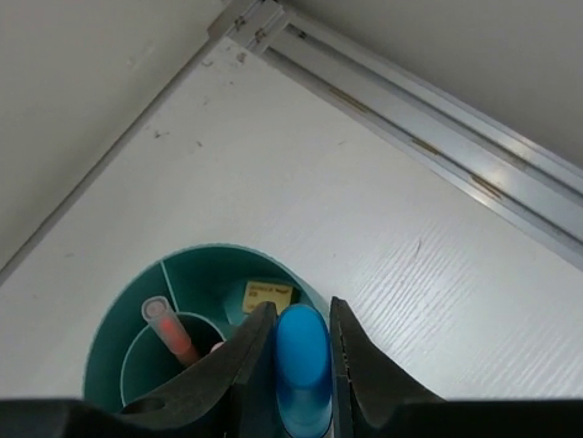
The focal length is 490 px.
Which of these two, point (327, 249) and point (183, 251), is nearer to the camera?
point (183, 251)

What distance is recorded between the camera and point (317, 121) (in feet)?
1.307

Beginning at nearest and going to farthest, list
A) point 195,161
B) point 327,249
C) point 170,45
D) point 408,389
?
point 408,389 → point 327,249 → point 195,161 → point 170,45

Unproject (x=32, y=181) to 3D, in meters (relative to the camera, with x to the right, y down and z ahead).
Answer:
(-0.225, -0.032, 0.439)

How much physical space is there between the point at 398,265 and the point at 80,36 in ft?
0.990

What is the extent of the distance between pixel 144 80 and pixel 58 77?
7.7cm

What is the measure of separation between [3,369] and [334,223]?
302mm

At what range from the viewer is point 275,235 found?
37.5cm

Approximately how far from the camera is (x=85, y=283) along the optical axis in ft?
1.358

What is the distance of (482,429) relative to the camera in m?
0.031

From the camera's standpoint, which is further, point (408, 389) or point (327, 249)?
point (327, 249)

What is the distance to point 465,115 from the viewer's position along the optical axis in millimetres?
377

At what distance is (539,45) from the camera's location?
0.972ft

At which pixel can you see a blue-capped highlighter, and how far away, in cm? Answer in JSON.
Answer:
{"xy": [301, 381], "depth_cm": 11.9}

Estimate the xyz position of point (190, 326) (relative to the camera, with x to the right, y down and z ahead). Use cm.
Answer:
(-5.1, 5.4, 24.6)

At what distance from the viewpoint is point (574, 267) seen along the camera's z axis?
30.2 centimetres

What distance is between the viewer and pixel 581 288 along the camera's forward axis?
29.5 cm

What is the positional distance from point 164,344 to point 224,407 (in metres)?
0.199
